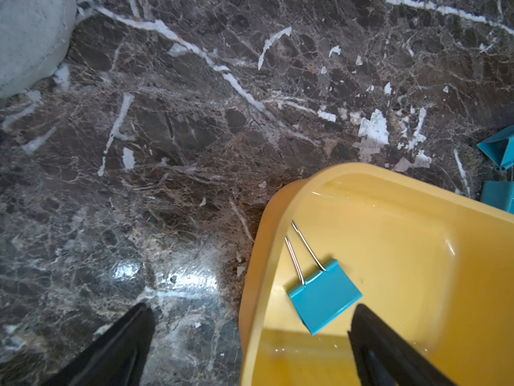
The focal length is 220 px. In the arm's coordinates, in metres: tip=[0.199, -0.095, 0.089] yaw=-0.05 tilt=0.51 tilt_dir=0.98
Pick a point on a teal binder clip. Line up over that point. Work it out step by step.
Teal binder clip: pixel (326, 294)
Going straight down, the gripper lands at: (224, 256)
Gap right in the picture ≈ 0.080 m
Gap up in the picture ≈ -0.029 m
Picture right, in the arm's axes = (cos(yaw), sin(yaw)) = (cos(-0.05), sin(-0.05)) = (0.999, -0.050)
Picture up, in the arm's axes = (-sin(yaw), cos(yaw)) = (0.050, 0.999)
Move = gap right × picture right + gap up × picture up = 0.080 × (0.999, -0.050) + (-0.029) × (0.050, 0.999) = (0.078, -0.033) m
Target = tip + move = (0.199, -0.095) + (0.078, -0.033) = (0.277, -0.128) m
Distance to move = √(0.078² + (-0.033)²) = 0.085 m
Lined up to begin with (within 0.02 m)? 0.085 ≥ 0.02, so no
